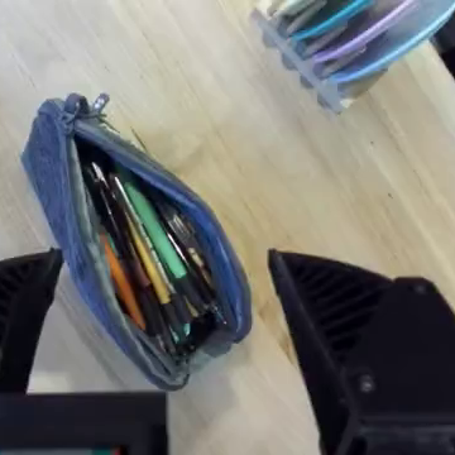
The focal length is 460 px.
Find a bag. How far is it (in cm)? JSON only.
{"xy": [72, 130], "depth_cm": 30.3}
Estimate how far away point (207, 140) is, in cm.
41.9
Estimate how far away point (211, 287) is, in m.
0.365
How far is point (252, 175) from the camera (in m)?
0.425
